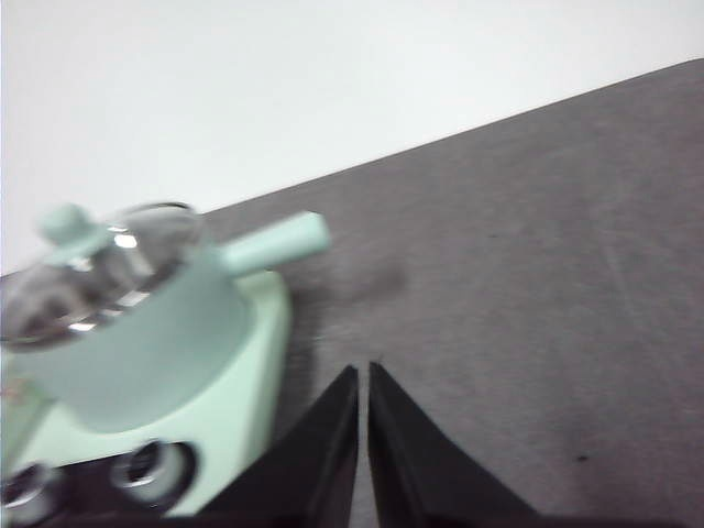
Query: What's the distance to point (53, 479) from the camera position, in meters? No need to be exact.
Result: 0.30m
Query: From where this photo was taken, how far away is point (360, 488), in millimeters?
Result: 311mm
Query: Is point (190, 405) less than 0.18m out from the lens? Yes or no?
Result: no
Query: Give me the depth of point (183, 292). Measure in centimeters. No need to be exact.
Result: 33cm
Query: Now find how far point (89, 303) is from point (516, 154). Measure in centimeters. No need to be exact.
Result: 50cm
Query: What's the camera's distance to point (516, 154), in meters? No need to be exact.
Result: 0.61m
